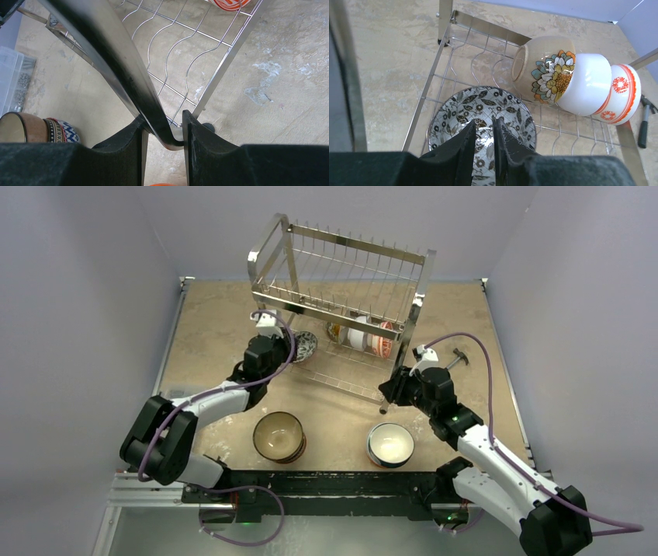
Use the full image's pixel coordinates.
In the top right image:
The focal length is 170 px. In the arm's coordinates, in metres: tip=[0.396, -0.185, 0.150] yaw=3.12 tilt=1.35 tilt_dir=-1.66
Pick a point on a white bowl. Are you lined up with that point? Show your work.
White bowl: at (587, 83)
Spot straight below the gripper: (463, 151)
Error right in the image ≈ 0.152 m
Error up in the image ≈ 0.082 m
Image right, in the arm's axes = (cos(yaw), sin(yaw)) = (cos(3.12), sin(3.12)) = (-1.000, 0.022)
Image up, in the arm's axes = (-sin(yaw), cos(yaw)) = (-0.022, -1.000)
Move = error right · image right + error up · image up = 0.152 · (-1.000, 0.022) + 0.082 · (-0.022, -1.000) = (-0.154, -0.079) m
Goal = tip + move = (0.396, -0.185) + (-0.154, -0.079) = (0.242, -0.264) m
Length of the move = √((-0.154)² + (-0.079)²) = 0.173 m
Lined up (within 0.02 m)? 0.173 ≥ 0.02, so no
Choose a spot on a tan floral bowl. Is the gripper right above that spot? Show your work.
Tan floral bowl: at (544, 70)
Spot straight below the gripper: (463, 151)
Error right in the image ≈ 0.079 m
Error up in the image ≈ 0.086 m
Image right, in the arm's axes = (cos(yaw), sin(yaw)) = (cos(3.12), sin(3.12)) = (-1.000, 0.022)
Image up, in the arm's axes = (-sin(yaw), cos(yaw)) = (-0.022, -1.000)
Move = error right · image right + error up · image up = 0.079 · (-1.000, 0.022) + 0.086 · (-0.022, -1.000) = (-0.081, -0.084) m
Goal = tip + move = (0.396, -0.185) + (-0.081, -0.084) = (0.315, -0.269) m
Length of the move = √((-0.081)² + (-0.084)²) = 0.117 m
Lined up (within 0.02 m)? 0.117 ≥ 0.02, so no
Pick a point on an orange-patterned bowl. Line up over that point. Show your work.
Orange-patterned bowl: at (625, 93)
Spot straight below the gripper: (463, 151)
Error right in the image ≈ 0.221 m
Error up in the image ≈ 0.076 m
Image right, in the arm's axes = (cos(yaw), sin(yaw)) = (cos(3.12), sin(3.12)) = (-1.000, 0.022)
Image up, in the arm's axes = (-sin(yaw), cos(yaw)) = (-0.022, -1.000)
Move = error right · image right + error up · image up = 0.221 · (-1.000, 0.022) + 0.076 · (-0.022, -1.000) = (-0.223, -0.071) m
Goal = tip + move = (0.396, -0.185) + (-0.223, -0.071) = (0.173, -0.256) m
Length of the move = √((-0.223)² + (-0.071)²) = 0.234 m
Lined up before moving (within 0.02 m)? 0.234 ≥ 0.02, so no
